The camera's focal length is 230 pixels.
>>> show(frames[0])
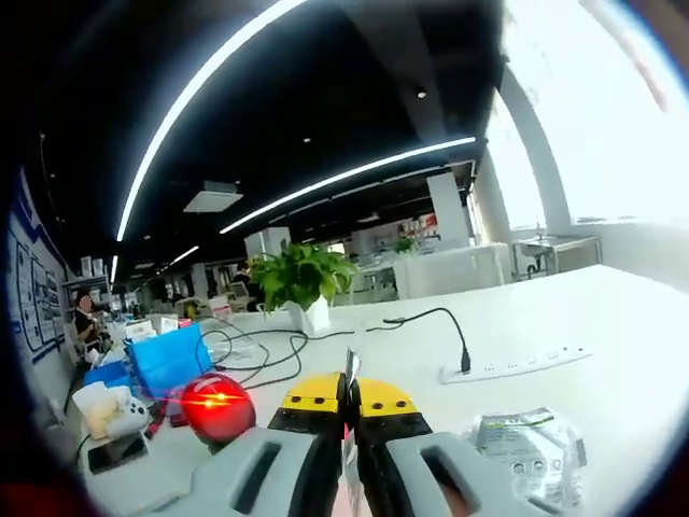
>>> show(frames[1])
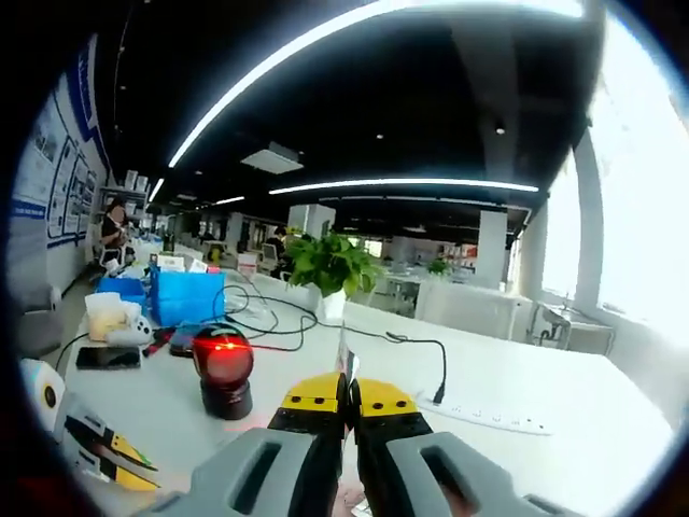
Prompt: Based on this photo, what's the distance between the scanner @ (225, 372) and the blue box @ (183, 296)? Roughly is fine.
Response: 0.4 m

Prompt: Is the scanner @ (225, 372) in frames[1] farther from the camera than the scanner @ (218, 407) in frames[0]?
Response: Yes

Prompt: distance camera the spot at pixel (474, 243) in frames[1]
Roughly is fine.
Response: 4.8 m

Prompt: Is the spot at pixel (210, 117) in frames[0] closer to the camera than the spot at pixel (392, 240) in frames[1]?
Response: Yes

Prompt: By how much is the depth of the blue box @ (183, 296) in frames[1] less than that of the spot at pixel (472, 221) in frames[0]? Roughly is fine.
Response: 4.7 m

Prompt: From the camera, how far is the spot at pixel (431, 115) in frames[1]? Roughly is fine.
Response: 2.2 m

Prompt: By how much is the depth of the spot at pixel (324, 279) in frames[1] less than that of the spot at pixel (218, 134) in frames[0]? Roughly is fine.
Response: 1.3 m

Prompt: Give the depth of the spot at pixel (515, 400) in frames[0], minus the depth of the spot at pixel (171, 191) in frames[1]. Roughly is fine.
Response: -4.3 m

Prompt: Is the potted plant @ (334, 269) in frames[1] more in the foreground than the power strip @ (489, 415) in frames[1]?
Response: No

